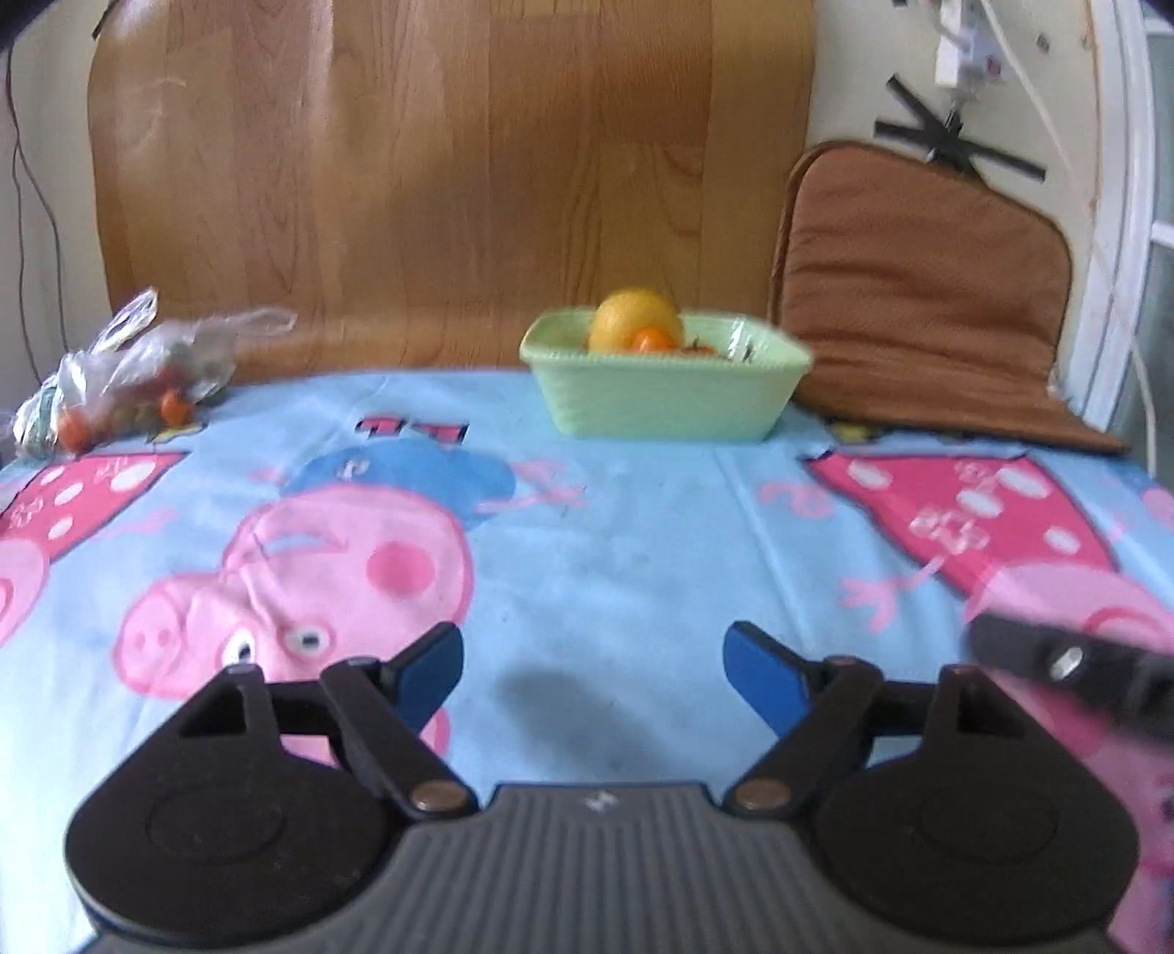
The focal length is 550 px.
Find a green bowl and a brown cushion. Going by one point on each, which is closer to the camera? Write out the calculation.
Green bowl: pixel (664, 396), depth ≈ 28.8 cm
Brown cushion: pixel (916, 293), depth ≈ 42.2 cm
Comparison: 28.8 < 42.2
Closer: green bowl
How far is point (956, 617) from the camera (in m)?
0.180
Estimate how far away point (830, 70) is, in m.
0.333
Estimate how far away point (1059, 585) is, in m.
0.191
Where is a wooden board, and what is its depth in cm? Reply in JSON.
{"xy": [456, 161], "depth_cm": 37.7}
